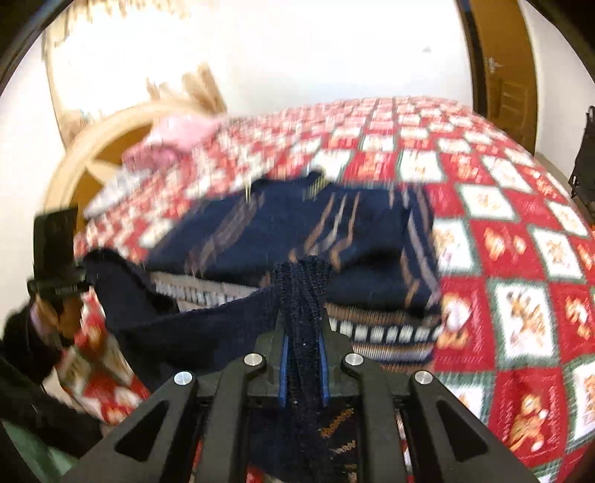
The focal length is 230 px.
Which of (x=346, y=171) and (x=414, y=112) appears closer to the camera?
(x=346, y=171)

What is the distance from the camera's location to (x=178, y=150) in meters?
1.023

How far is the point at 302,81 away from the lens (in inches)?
66.23

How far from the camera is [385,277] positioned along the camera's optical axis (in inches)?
7.56

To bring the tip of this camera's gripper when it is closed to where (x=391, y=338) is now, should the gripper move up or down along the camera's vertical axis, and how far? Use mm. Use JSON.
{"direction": "down", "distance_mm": 30}

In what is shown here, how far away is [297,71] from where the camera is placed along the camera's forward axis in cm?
161.2

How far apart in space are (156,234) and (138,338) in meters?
0.350

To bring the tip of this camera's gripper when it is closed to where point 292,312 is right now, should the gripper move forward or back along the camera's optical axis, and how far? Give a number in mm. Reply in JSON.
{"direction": "back", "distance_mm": 24}

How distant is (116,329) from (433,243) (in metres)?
0.323

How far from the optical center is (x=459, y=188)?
0.284 meters

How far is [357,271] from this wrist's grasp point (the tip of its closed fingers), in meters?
0.100

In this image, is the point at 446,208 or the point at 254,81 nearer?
the point at 446,208

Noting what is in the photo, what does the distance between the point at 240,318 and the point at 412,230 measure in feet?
0.598

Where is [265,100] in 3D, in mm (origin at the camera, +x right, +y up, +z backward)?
(-334, 1523, -1854)

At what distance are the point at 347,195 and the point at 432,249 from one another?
134 mm

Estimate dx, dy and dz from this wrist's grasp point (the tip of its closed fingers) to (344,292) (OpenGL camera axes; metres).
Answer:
(0.039, 0.003, -0.073)

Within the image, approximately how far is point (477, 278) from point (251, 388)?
0.747ft

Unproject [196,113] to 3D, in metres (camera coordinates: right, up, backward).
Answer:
(-0.869, 1.200, -1.509)

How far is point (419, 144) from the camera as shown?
43.6cm

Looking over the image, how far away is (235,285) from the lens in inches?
9.99

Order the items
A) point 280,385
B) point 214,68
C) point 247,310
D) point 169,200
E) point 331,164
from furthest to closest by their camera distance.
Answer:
point 214,68 → point 169,200 → point 331,164 → point 247,310 → point 280,385

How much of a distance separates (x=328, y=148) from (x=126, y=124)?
1.447 metres

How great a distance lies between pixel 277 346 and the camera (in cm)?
8.8

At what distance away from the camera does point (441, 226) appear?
242mm

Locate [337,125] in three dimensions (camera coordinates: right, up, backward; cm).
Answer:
(12.3, 42.9, -66.0)

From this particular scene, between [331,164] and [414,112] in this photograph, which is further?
[414,112]

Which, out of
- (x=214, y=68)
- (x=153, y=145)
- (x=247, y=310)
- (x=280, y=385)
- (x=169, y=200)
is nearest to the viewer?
(x=280, y=385)
